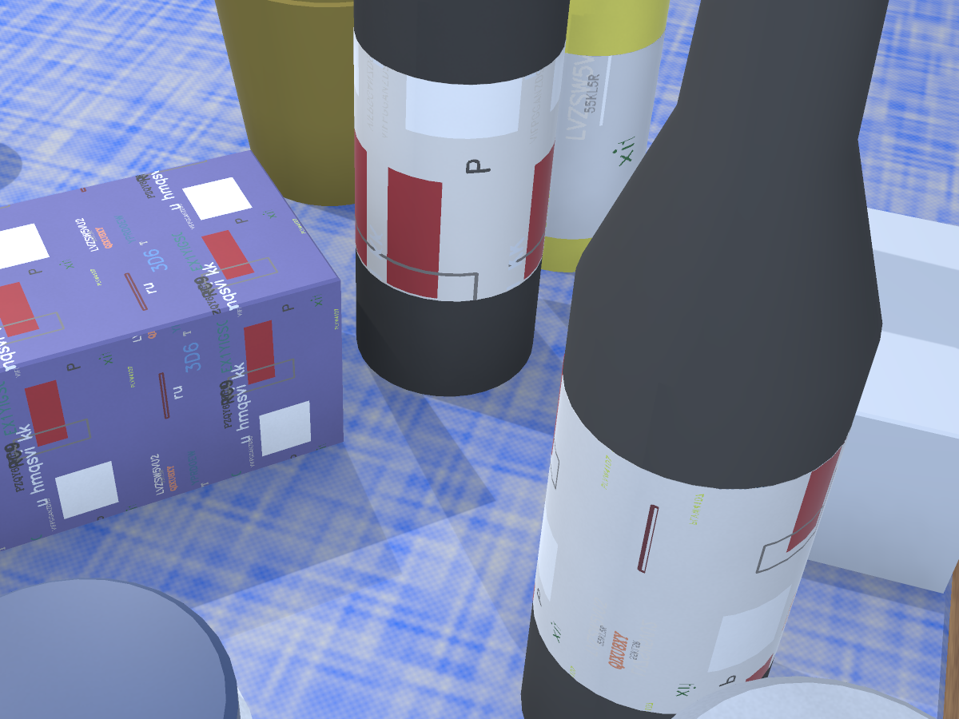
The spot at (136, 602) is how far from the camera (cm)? 25.3 cm
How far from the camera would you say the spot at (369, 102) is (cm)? 38.2 cm
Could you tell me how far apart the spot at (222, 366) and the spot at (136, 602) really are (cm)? 13.3 cm
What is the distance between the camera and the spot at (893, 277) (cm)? 40.1 cm
